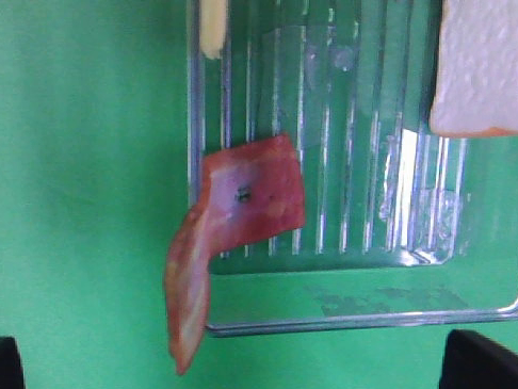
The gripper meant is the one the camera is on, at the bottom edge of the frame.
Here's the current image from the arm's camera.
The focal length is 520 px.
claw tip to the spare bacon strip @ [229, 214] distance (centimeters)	11.5
